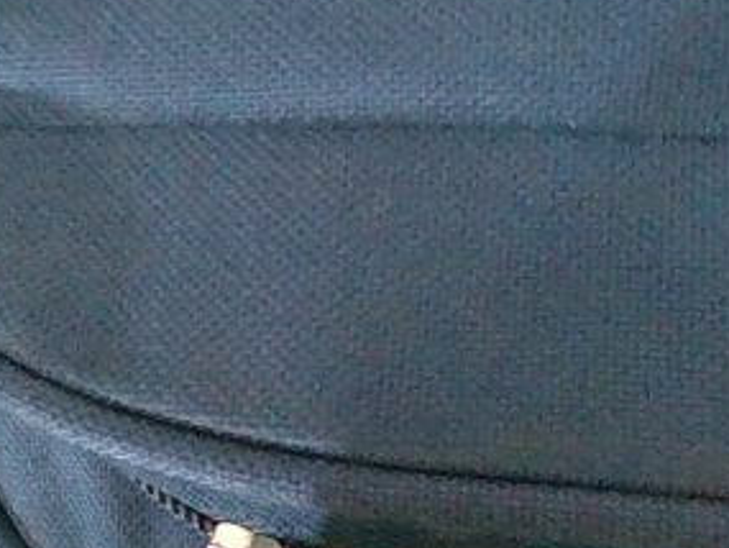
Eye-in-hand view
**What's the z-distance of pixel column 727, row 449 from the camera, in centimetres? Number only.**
9.8

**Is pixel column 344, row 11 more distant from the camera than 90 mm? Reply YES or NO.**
YES

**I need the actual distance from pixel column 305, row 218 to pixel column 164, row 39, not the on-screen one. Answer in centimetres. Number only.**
2.7

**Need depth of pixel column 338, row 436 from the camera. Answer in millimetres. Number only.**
96

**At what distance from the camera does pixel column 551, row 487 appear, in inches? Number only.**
3.8

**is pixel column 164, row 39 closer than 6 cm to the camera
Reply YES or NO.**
NO

